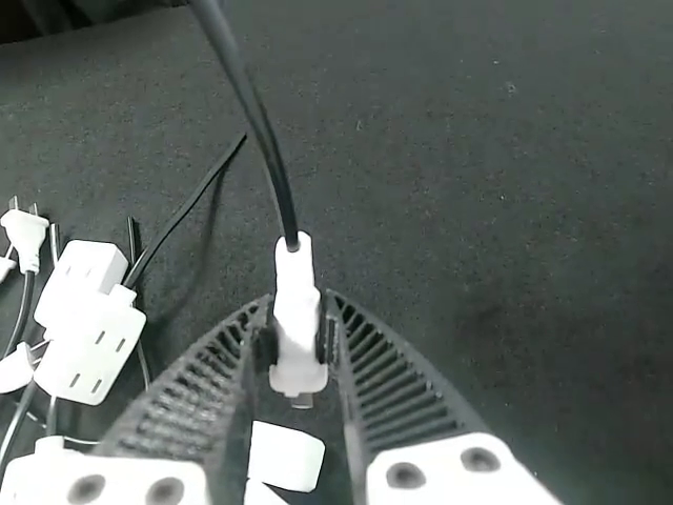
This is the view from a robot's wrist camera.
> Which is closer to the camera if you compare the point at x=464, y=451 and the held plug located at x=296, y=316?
The point at x=464, y=451.
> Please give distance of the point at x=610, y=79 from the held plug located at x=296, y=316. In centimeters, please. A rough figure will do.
Roughly 27 centimeters.
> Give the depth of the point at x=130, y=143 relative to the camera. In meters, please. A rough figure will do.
Roughly 0.32 meters.
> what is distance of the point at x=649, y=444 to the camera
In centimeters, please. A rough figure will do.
Roughly 19 centimeters.
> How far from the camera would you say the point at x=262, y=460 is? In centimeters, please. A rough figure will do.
Roughly 18 centimeters.
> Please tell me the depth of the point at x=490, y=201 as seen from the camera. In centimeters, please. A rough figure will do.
Roughly 26 centimeters.
